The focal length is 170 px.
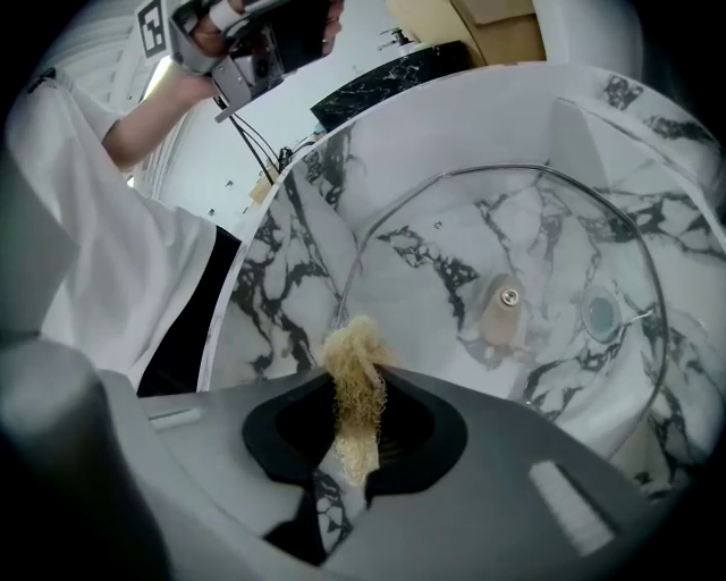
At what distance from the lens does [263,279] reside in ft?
0.359

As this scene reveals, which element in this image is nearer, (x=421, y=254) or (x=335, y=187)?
(x=335, y=187)

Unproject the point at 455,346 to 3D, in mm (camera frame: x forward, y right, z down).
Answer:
(156, 96, 63)

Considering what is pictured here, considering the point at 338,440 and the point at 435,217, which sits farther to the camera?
the point at 435,217

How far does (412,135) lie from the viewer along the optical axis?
0.465 feet

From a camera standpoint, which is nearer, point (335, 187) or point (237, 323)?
point (237, 323)

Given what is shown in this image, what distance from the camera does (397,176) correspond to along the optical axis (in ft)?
0.606

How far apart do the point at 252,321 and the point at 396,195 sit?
21.3cm

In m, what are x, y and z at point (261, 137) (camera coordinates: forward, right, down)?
(2.072, -1.665, -2.440)

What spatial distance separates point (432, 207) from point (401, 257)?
88 mm

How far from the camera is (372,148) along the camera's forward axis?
0.155 meters

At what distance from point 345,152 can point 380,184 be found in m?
0.058

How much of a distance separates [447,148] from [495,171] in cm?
8.0

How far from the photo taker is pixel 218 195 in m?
2.679

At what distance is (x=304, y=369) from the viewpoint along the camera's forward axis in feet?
0.391

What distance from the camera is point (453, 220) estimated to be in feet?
0.717

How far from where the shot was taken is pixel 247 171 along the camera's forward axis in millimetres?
2473
